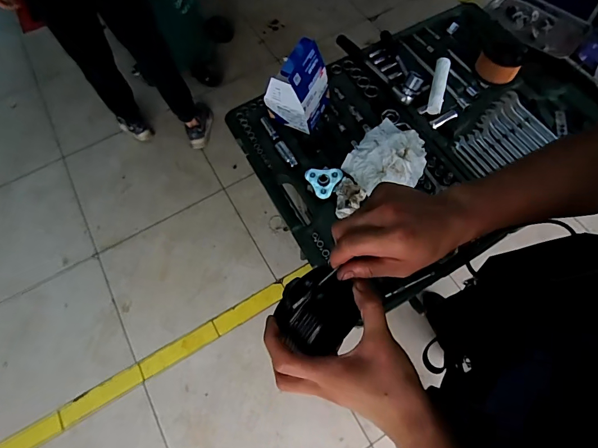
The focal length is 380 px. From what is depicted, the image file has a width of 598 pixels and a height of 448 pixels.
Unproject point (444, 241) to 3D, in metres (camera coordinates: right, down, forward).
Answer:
(0.142, 0.017, 0.361)

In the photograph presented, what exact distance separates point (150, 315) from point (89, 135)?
3.922 feet

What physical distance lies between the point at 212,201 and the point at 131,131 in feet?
1.739

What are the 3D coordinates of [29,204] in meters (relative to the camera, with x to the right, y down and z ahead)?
(-1.192, -0.089, 1.816)

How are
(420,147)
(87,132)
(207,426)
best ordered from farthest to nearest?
(87,132)
(207,426)
(420,147)

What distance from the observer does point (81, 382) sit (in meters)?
1.531

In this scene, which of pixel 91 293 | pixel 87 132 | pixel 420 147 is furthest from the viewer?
pixel 87 132

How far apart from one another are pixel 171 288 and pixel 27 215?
0.769m

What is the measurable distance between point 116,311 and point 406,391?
5.001ft

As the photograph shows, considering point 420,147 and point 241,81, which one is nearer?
point 420,147

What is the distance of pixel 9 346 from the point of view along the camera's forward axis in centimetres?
156.0

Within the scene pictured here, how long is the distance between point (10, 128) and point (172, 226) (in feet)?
3.161

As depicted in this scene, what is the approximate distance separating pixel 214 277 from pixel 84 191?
29.81 inches

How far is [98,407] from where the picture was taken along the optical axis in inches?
57.26

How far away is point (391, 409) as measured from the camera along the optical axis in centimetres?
32.8

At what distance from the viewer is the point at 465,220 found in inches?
14.28

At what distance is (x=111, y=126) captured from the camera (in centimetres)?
223.7

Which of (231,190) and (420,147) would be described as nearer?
(420,147)

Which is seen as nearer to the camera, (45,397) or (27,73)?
(45,397)

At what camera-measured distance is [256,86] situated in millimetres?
2011

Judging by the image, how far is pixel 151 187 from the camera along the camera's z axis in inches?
69.69

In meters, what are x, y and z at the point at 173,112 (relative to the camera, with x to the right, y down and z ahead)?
(-0.586, -0.529, 1.873)

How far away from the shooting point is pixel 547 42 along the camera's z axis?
86.7 centimetres
